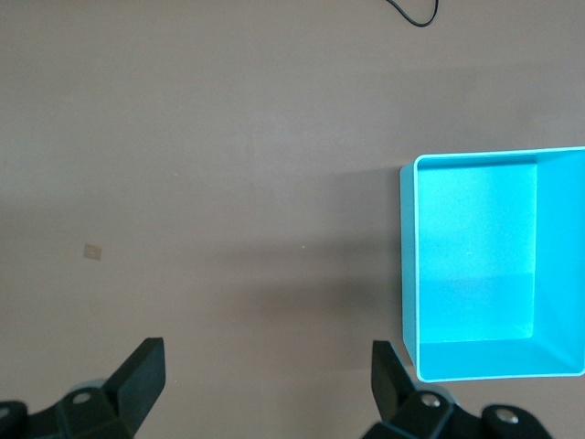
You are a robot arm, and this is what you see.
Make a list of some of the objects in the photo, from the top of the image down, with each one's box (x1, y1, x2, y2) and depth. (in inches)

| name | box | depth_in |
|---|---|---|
| blue plastic bin | [400, 147, 585, 382] | 22.7 |
| small brown square | [83, 244, 101, 261] | 23.2 |

